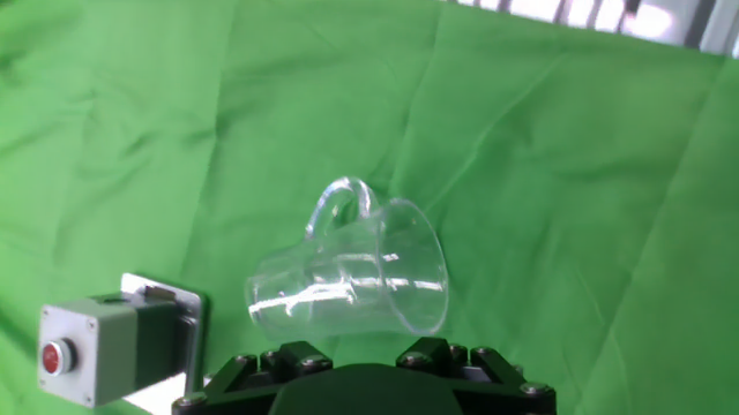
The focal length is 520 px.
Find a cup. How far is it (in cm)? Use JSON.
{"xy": [358, 281], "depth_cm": 32.9}
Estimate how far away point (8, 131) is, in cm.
62.3
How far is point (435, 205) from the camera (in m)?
0.39
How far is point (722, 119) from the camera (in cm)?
30.7
